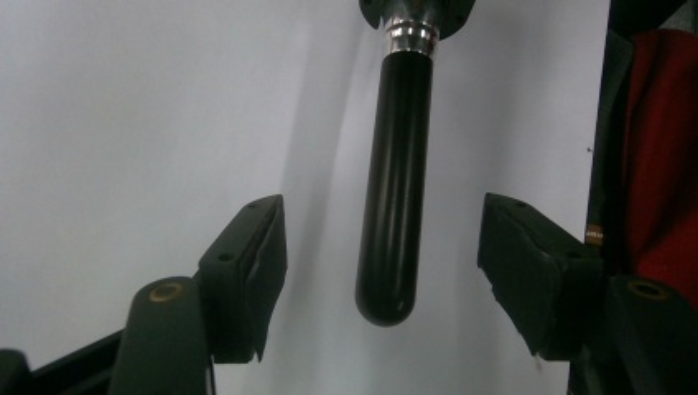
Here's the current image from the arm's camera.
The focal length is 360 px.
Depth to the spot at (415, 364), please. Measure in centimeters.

13.9 cm

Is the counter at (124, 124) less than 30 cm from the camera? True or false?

True

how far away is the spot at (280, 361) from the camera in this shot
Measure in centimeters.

13.3 cm

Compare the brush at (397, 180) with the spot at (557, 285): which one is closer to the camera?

The spot at (557, 285)

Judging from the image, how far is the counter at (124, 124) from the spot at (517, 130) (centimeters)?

16.9 cm

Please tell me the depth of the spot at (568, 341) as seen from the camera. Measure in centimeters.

7.1 cm

